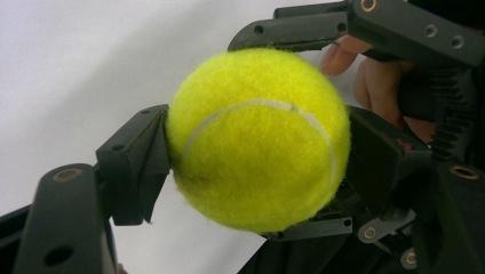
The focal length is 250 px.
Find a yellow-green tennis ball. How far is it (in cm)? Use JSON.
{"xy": [257, 131], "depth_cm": 7.9}
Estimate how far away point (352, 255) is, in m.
0.291
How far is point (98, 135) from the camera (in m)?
0.159
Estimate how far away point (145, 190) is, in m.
0.082
